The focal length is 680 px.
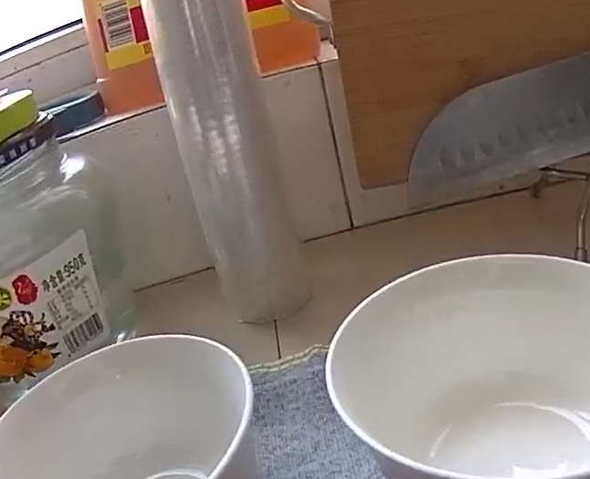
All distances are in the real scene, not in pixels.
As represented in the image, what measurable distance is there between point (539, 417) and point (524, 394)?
11 mm

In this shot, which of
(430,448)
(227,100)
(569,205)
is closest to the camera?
(430,448)

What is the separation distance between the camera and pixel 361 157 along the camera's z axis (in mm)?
328

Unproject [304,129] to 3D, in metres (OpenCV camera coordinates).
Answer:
(0.004, -0.065, 0.399)

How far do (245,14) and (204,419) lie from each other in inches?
7.18

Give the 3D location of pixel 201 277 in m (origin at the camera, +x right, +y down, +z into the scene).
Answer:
(-0.058, 0.022, 0.421)

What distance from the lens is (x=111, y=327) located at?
34.0 centimetres

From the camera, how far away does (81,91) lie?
0.469 m

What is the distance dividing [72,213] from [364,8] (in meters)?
0.170

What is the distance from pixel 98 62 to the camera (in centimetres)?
39.5

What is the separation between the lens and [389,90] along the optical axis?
1.065 feet

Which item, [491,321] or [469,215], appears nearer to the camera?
[491,321]

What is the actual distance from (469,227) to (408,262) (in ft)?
0.155

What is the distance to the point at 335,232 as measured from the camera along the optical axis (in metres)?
0.427

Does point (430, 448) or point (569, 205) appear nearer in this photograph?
point (430, 448)

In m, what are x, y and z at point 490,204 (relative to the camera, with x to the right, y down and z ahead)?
(0.120, -0.024, 0.409)

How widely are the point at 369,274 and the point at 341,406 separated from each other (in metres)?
0.190

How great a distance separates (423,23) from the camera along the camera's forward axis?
1.052 ft

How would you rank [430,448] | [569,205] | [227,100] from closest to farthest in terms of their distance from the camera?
[430,448] → [227,100] → [569,205]

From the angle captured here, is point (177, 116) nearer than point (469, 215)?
Yes

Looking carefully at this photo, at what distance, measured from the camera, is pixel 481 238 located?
1.219 feet

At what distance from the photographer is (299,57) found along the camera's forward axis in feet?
1.304

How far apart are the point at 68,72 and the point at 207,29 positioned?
233mm
